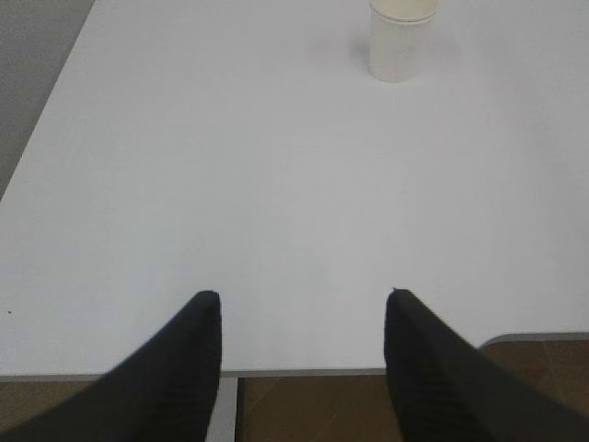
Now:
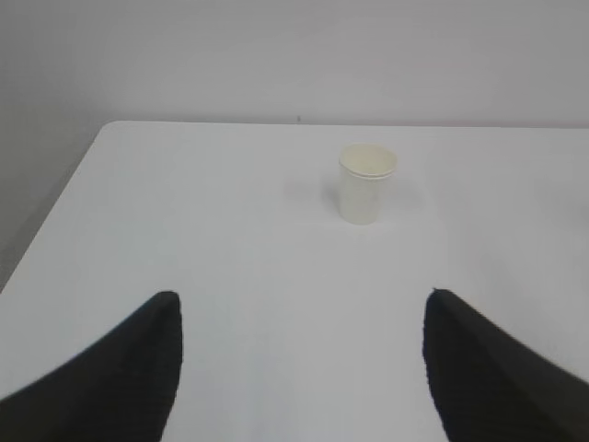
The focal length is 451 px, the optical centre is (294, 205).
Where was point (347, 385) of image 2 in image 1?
[376, 242]
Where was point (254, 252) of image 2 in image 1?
[276, 114]
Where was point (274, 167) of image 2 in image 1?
[296, 20]
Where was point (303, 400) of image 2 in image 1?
[331, 256]
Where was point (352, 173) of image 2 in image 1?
[386, 18]
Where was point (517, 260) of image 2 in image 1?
[567, 114]
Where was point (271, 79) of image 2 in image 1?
out of view
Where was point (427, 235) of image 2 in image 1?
[467, 90]
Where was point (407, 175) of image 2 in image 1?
[447, 24]
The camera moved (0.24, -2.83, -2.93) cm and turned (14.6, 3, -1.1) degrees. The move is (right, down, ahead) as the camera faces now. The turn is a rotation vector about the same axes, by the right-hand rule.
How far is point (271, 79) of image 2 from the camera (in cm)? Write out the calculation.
Match in image 1: out of view, so can't triangulate
Depth ~ 74.0 cm
